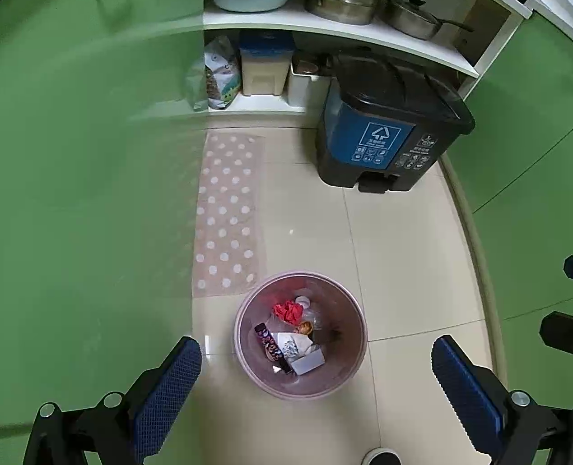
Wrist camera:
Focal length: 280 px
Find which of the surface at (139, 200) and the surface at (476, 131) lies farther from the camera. the surface at (476, 131)
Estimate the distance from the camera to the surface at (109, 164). around 24.3 cm
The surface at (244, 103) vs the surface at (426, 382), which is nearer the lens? the surface at (426, 382)
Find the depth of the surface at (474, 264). around 82.1 cm
